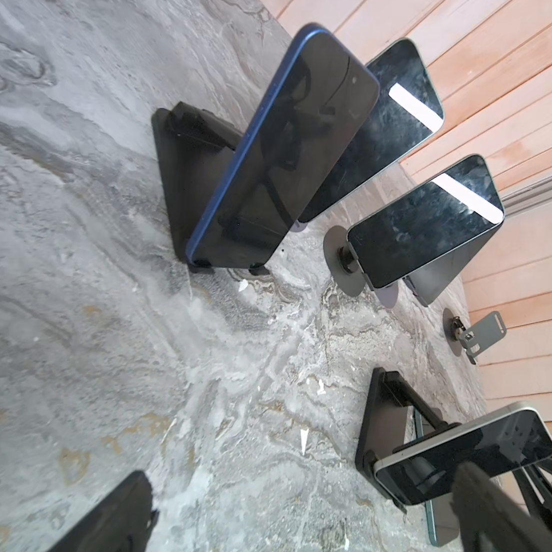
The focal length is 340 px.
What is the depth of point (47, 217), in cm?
18.8
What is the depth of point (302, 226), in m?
0.36
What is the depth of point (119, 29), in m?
0.26
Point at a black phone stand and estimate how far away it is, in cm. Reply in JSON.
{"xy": [389, 399], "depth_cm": 38.8}
